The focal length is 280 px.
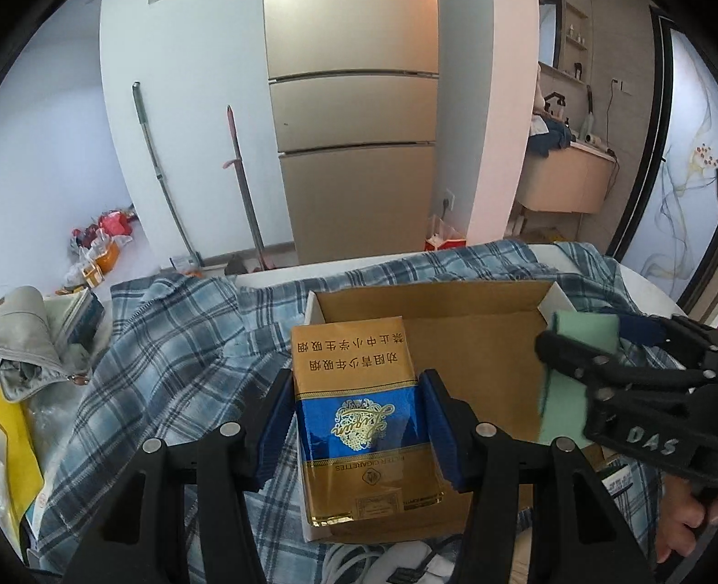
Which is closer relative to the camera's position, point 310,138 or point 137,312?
point 137,312

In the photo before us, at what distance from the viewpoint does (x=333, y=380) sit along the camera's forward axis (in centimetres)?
10.9

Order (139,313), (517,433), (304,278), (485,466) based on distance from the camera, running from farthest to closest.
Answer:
(304,278)
(139,313)
(517,433)
(485,466)

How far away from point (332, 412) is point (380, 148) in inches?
35.17

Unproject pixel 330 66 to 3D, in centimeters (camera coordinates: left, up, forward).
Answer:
(8.3, 66.0, 62.0)

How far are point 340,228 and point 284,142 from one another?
379mm

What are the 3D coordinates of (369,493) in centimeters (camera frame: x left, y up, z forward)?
(-0.4, -7.7, 8.7)

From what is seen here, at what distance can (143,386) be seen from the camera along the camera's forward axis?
0.586ft

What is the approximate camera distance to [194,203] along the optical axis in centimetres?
128.6

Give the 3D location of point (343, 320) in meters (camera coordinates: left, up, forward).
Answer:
(0.014, -0.025, 0.251)

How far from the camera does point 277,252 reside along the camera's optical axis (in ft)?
5.142

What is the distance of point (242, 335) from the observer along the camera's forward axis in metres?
0.248

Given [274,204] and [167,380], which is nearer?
[167,380]

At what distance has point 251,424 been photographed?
0.251 feet

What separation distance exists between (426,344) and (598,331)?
145 mm

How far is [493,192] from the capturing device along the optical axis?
1.109m

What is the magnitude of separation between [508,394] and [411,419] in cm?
14.2

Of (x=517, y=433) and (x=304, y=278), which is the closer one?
(x=517, y=433)

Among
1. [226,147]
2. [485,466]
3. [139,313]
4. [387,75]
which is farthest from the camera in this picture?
[226,147]

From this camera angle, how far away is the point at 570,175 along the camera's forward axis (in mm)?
1050

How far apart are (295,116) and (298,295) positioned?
2.296ft

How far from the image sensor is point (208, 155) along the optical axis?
3.737 feet

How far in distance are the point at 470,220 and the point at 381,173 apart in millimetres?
539
